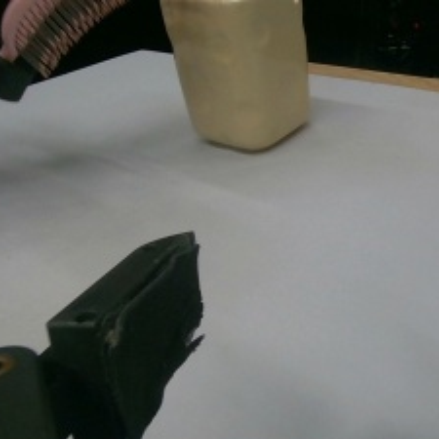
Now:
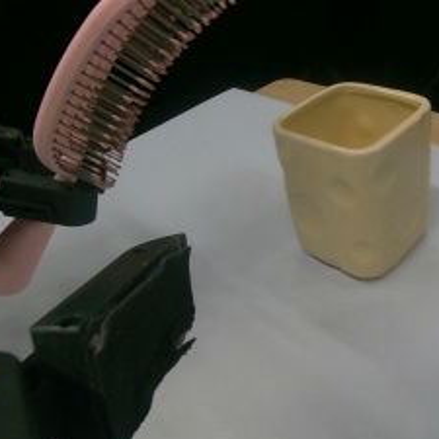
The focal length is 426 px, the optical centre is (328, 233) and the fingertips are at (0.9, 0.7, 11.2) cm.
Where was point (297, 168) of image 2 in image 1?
[184, 34]
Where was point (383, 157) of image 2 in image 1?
[255, 8]
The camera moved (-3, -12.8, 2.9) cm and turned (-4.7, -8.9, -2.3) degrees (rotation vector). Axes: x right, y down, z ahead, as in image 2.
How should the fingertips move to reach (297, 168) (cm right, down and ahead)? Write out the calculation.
Same point in image 1: (184, 34)
Lens distortion: small
Without the rotation = (184, 34) rotated by (4.7, 8.9, 2.3) degrees = (259, -6)
Shift in y = -6 − 168 = -174 px
Pixels from centre = -6 − 233 = -239 px
Depth = (focal length × move down − pixels from centre × move ahead) ÷ shift = (426 × (-12.8) − (-239) × 2.9) ÷ (-174) = (-5452.8 − (-693.1)) ÷ (-174) = -4759.7 ÷ (-174) = 27.4 cm
Right of the camera = (x − centre x) × depth ÷ focal length = (297 − 328) × 27.4 ÷ 426 = -2.0 cm
Down from the camera = (y − centre y) × depth ÷ focal length = (168 − 233) × 27.4 ÷ 426 = -4.2 cm
Offset = (right, down, depth) − fingertips = (-2.0, -4.2, 27.4) − (0.9, 0.7, 11.2) = (-2.9, -4.9, 16.2) cm
Between the fingers? no
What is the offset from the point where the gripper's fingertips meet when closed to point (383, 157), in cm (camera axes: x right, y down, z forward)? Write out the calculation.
Same point in image 1: (255, 8)
Lens distortion: small
Without the rotation = (255, 8) rotated by (4.7, 8.9, 2.3) degrees = (330, -37)
Shift in y = -37 − 157 = -194 px
Pixels from centre = -37 − 233 = -270 px
Depth = (focal length × move down − pixels from centre × move ahead) ÷ shift = (426 × (-12.8) − (-270) × 2.9) ÷ (-194) = (-5452.8 − (-783)) ÷ (-194) = -4669.8 ÷ (-194) = 24.1 cm
Right of the camera = (x − centre x) × depth ÷ focal length = (383 − 328) × 24.1 ÷ 426 = 3.1 cm
Down from the camera = (y − centre y) × depth ÷ focal length = (157 − 233) × 24.1 ÷ 426 = -4.3 cm
Offset = (right, down, depth) − fingertips = (3.1, -4.3, 24.1) − (0.9, 0.7, 11.2) = (2.2, -5.0, 12.9) cm
Between the fingers? no
